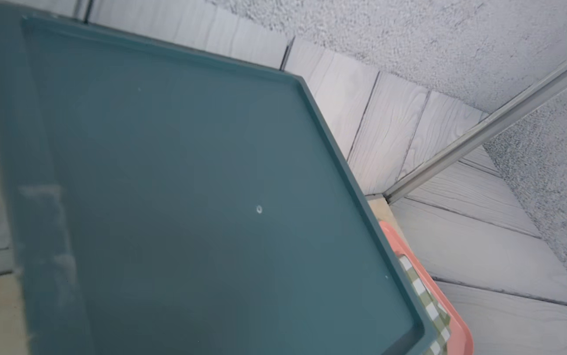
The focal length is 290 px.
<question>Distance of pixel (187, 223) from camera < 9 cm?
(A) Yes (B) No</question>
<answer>B</answer>
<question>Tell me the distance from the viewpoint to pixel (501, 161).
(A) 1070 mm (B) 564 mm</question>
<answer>B</answer>
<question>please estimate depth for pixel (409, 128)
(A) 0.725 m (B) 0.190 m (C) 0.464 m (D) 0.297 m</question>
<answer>C</answer>
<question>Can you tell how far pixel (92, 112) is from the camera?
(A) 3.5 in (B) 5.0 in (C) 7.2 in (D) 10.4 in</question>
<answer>B</answer>
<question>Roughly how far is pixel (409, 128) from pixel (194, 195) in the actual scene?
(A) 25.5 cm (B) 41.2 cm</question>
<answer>B</answer>
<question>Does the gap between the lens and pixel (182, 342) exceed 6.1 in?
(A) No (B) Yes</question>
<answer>A</answer>
